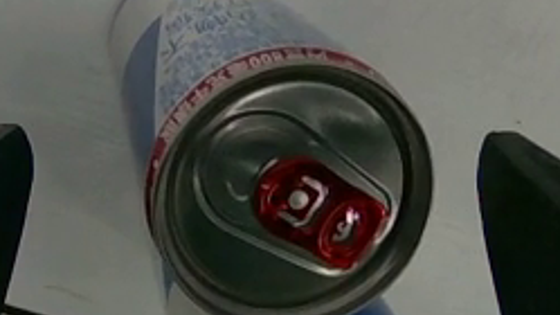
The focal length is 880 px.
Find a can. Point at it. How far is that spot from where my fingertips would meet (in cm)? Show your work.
Where the fingertips would meet: pixel (253, 147), depth ≈ 14.9 cm
Can: pixel (282, 156), depth ≈ 14.8 cm
Ahead = object depth - fingertip depth = 14.8 - 14.9 = -0.1 cm
Right of the fingertips ≈ 0.5 cm
Down from the fingertips ≈ 0.1 cm
Straight-line distance = sqrt(ahead^2 + right^2 + down^2) = sqrt((-0.1)^2 + 0.5^2 + 0.1^2) = 0.5 cm
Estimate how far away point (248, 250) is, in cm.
14.9
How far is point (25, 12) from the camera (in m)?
0.259
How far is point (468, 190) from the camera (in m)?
0.311
